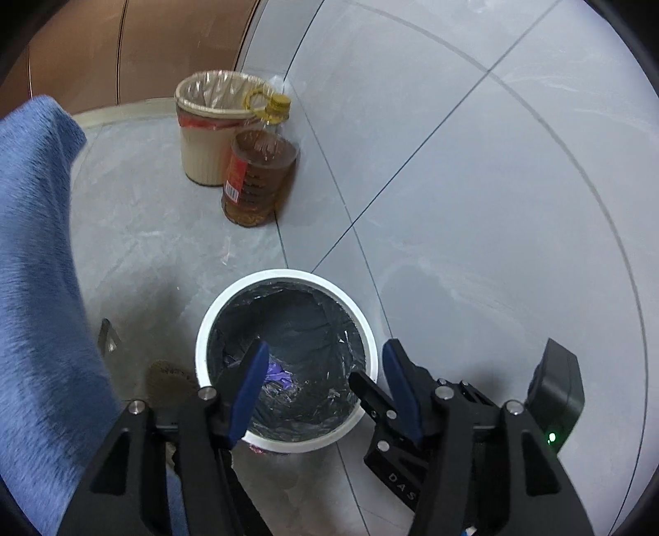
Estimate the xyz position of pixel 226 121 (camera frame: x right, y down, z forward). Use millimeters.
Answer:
(-219, -342, 452)

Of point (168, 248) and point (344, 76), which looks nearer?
point (344, 76)

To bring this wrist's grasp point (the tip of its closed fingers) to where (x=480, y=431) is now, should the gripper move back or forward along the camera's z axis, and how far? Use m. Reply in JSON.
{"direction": "back", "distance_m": 0.070}

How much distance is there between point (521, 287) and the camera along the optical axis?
174mm

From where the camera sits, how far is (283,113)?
16.62 inches

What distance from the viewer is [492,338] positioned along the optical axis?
7.99 inches

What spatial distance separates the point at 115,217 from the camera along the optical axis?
49.9 centimetres

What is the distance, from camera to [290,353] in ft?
1.56

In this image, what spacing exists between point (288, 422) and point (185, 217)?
570mm

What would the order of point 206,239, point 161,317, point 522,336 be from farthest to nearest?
point 206,239
point 161,317
point 522,336

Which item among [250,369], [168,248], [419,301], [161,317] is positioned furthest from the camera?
[168,248]

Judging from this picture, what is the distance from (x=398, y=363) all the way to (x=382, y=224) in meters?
0.26

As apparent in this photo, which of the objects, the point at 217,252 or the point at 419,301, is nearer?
the point at 419,301

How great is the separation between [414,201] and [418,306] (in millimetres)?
127

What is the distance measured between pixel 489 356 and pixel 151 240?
711 mm

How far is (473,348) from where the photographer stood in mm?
224

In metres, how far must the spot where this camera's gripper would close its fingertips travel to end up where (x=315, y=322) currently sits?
0.29

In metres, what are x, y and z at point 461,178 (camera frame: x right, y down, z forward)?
(0.137, -0.099, 0.215)

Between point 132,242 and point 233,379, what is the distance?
63.7 cm

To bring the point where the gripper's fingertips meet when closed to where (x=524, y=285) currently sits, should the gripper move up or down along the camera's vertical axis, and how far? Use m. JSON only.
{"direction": "up", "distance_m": 0.027}

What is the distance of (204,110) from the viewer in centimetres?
41.6

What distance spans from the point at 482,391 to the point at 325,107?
0.53 metres

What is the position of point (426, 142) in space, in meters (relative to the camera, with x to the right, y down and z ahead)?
(0.115, -0.153, 0.244)

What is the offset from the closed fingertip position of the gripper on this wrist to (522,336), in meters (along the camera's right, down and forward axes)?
(0.178, 0.019, 0.043)

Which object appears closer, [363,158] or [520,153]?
[520,153]

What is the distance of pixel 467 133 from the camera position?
195mm

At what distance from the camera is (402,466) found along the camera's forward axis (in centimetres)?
10.4
